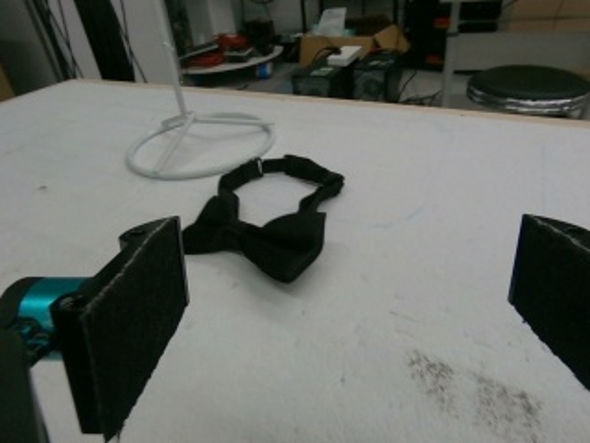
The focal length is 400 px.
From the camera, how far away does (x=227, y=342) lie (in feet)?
0.614

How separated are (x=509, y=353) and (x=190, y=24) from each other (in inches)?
137.61

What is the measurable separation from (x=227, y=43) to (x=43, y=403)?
10.435ft

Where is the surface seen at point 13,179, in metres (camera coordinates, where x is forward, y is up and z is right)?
(0.356, 0.036, -0.247)

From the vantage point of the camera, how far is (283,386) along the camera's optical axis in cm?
16.6

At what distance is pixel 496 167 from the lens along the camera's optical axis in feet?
0.981

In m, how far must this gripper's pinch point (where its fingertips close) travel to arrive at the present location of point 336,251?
0.122

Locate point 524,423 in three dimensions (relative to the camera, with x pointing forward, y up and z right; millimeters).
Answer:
(143, -74, 84)

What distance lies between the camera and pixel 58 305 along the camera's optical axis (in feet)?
0.202

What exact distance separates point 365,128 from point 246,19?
138.76 inches

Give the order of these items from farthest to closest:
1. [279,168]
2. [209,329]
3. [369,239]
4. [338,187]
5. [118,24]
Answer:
[118,24] > [279,168] > [338,187] > [369,239] > [209,329]

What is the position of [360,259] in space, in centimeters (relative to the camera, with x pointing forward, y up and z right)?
(22.6, -2.1, 3.7)

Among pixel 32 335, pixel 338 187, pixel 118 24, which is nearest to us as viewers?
pixel 32 335

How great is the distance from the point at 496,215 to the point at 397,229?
66mm

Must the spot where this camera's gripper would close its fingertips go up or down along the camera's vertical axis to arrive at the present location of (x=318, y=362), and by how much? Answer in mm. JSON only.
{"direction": "down", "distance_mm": 55}

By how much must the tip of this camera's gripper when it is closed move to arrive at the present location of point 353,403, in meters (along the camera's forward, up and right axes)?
(0.044, -0.065, 0.011)

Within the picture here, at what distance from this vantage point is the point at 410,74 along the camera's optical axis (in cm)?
258.5

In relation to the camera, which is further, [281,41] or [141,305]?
[281,41]

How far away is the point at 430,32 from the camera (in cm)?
259.2

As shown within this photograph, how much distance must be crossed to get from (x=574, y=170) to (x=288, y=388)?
0.263 m

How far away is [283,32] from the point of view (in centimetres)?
344.6

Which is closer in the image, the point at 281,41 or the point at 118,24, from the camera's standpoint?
the point at 118,24

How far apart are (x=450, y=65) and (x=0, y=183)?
1.732 metres

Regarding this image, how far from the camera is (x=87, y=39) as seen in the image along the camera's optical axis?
1.331m

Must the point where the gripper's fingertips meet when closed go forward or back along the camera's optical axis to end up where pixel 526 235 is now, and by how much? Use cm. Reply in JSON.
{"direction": "back", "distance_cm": 1.9}

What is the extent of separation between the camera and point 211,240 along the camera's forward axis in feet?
0.783

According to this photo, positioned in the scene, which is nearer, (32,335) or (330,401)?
(32,335)
